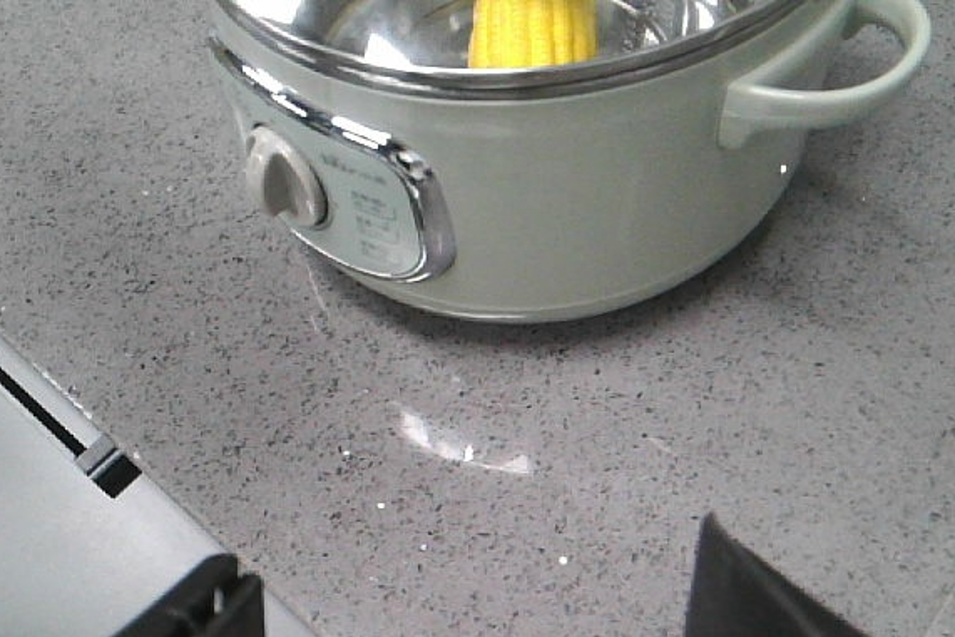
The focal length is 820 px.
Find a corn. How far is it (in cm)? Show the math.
Pixel: (517, 32)
Endpoints: (472, 34), (596, 34)
Apparent size = 596 − 472 = 124 px
Physical size ≈ 5.0 cm
Distance from the camera = focal length × physical size ÷ apparent size = 820 × 5.0 ÷ 124 = 33.1 cm
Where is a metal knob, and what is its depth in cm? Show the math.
Pixel: (280, 176)
Endpoints: (256, 130), (304, 227)
Apparent size = √((304 − 256)² + (227 − 130)²) = 108 px
Physical size ≈ 3.7 cm
Distance from the camera = focal length × physical size ÷ apparent size = 820 × 3.7 ÷ 108 = 28.1 cm
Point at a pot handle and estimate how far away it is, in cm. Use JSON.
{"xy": [755, 104], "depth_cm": 25.2}
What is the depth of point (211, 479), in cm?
33.6
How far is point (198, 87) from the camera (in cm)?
46.4
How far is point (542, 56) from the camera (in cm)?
31.3
